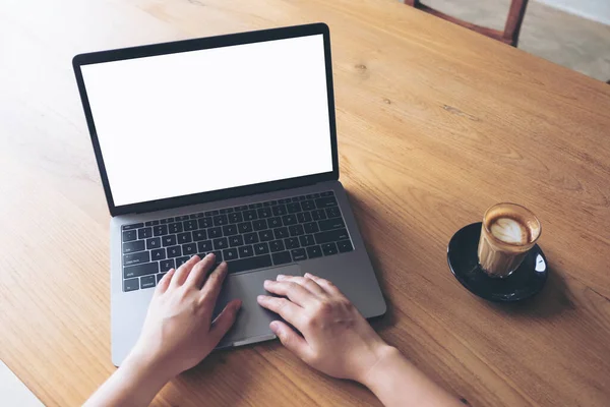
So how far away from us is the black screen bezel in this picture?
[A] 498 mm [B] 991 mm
[B]
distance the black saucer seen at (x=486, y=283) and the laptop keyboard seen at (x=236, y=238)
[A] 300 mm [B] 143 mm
[A]
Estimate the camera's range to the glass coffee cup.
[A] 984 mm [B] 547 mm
[A]
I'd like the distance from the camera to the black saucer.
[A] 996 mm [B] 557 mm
[A]
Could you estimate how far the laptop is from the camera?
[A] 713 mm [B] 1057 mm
[B]
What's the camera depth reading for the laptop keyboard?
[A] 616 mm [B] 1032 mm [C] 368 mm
[B]
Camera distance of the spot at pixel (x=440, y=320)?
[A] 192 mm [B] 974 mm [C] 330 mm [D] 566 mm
[B]
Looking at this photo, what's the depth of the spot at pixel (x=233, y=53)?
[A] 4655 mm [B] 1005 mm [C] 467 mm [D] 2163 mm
[B]
